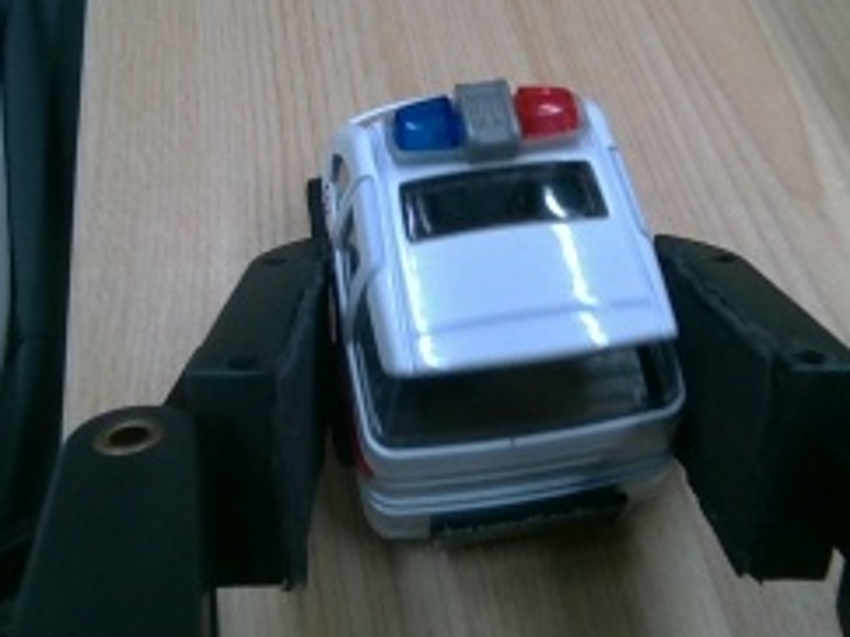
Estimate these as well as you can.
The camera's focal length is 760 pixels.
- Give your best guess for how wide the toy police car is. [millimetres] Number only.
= 31
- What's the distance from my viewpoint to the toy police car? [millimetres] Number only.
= 66
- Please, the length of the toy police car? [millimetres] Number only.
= 45
